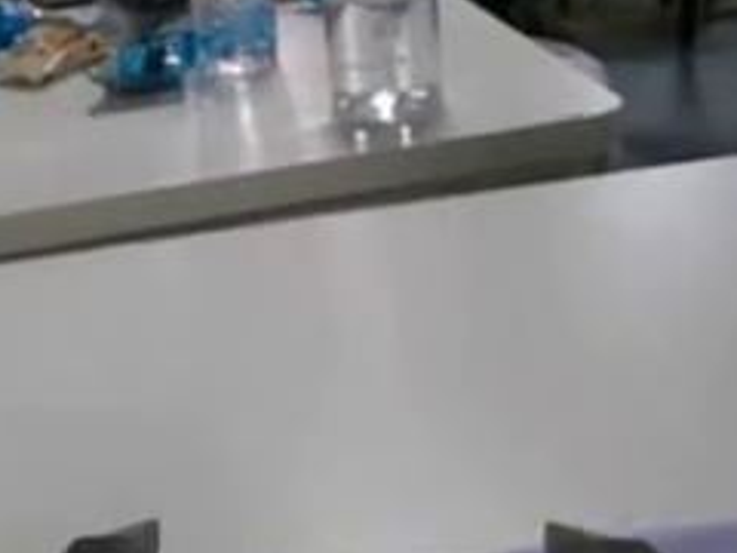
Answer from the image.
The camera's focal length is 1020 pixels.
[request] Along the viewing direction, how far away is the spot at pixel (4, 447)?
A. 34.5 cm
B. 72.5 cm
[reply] A.
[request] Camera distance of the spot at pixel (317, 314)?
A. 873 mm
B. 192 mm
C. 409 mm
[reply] C.
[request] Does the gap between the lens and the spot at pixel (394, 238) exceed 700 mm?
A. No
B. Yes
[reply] A.
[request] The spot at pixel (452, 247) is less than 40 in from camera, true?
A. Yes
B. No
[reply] A.
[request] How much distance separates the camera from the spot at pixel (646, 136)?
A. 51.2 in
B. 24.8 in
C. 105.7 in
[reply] C.
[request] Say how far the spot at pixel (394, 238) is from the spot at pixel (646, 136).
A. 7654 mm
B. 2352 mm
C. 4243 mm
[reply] B.
